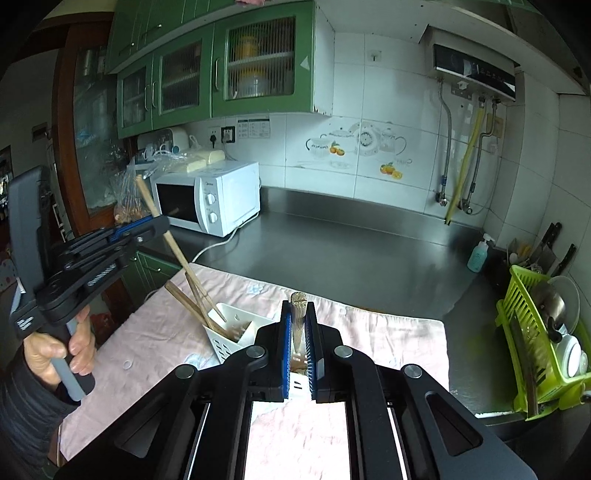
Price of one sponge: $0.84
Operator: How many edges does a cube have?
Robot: A cube has 12 edges.
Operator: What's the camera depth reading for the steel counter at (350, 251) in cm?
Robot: ~82.1 centimeters
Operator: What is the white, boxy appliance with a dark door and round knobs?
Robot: A microwave oven
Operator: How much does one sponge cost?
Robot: One sponge costs $0.84.
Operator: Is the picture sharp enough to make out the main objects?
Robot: Yes, the main objects are clear enough to recognise.
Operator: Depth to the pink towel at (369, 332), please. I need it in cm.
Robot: ~49.3 centimeters
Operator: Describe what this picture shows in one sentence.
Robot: Black gripper jaws reach toward a white basket of utensils on a pink cloth in a kitchen with green cabinets, while a hand holds another gripper at the left.
